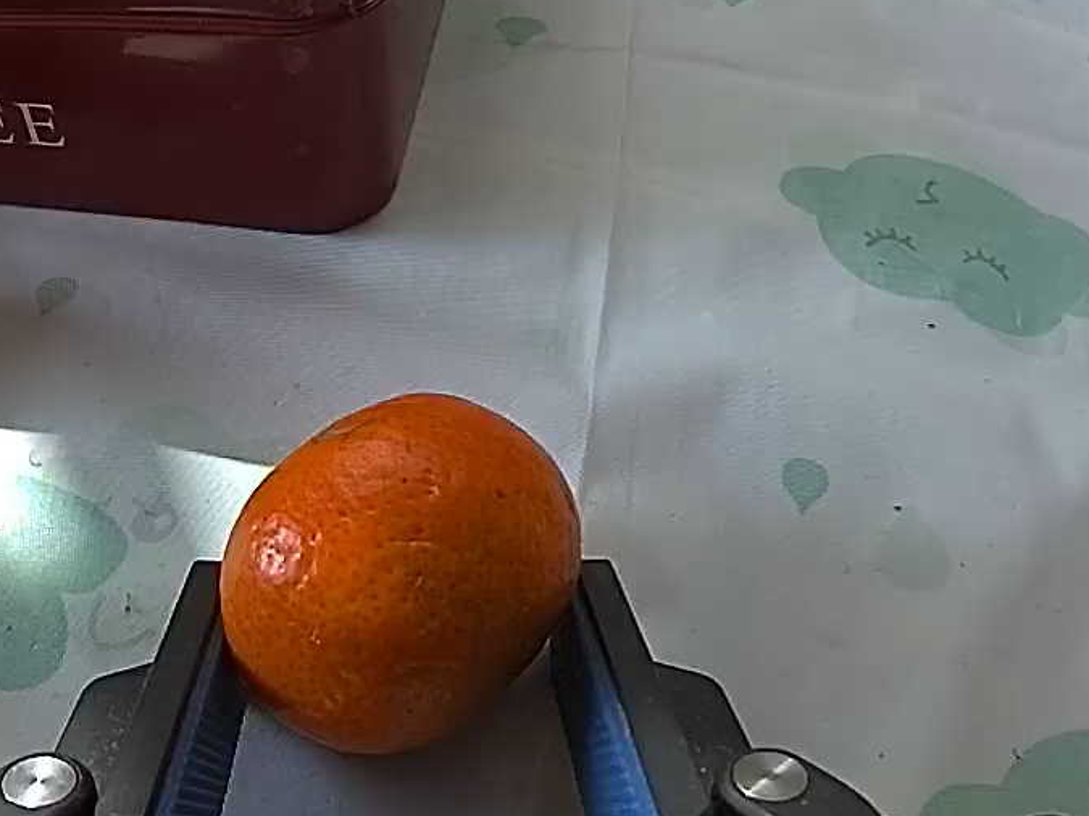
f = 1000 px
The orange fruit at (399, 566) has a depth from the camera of 3.7 inches.
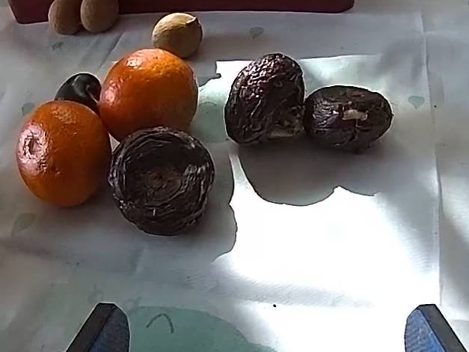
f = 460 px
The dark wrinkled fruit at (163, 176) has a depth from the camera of 6.1 inches.
